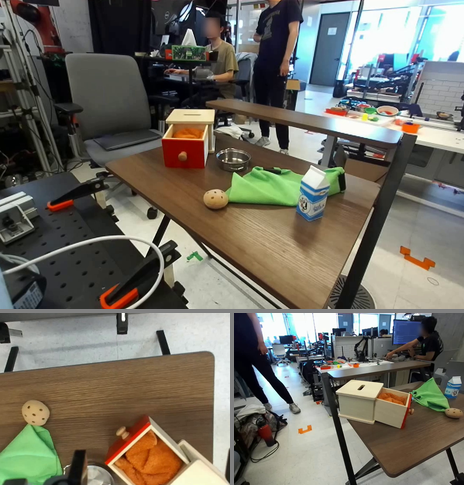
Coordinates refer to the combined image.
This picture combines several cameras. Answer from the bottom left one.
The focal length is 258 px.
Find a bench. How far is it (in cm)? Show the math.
Location: (115, 387)
Opposite edges: (61, 366), (67, 464)
Apparent size = sqrt((67 - 61)**2 + (464 - 366)**2) = 98 px
Physical size ~ 21.0 cm
Depth = focal length * physical size / apparent size = 258 * 21.0 / 98 = 55.3 cm
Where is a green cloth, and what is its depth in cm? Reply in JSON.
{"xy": [19, 469], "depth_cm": 57.0}
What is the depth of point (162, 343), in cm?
105.0
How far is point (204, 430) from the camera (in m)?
0.543
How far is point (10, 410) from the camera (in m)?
0.536
